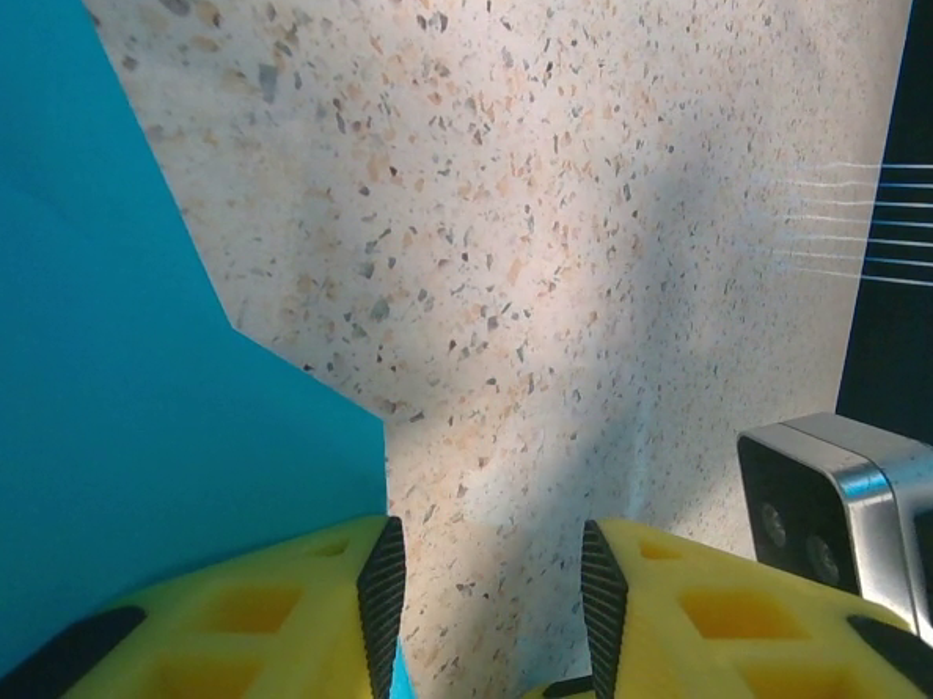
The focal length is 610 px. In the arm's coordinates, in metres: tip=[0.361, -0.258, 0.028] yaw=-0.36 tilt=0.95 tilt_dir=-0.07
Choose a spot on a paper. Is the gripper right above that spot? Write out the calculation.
Paper: at (123, 417)
Going straight down, the gripper lands at: (400, 504)
Error right in the picture ≈ -0.043 m
Error up in the picture ≈ 0.031 m
Picture right, in the arm's axes = (cos(yaw), sin(yaw)) = (cos(-0.36), sin(-0.36)) = (0.936, -0.352)
Picture up, in the arm's axes = (-sin(yaw), cos(yaw)) = (0.352, 0.936)
Move = error right × picture right + error up × picture up = -0.043 × (0.936, -0.352) + 0.031 × (0.352, 0.936) = (-0.029, 0.044) m
Target = tip + move = (0.361, -0.258) + (-0.029, 0.044) = (0.332, -0.214) m
Distance to move = √((-0.029)² + 0.044²) = 0.053 m
Lined up (within 0.02 m)? 0.053 ≥ 0.02, so no
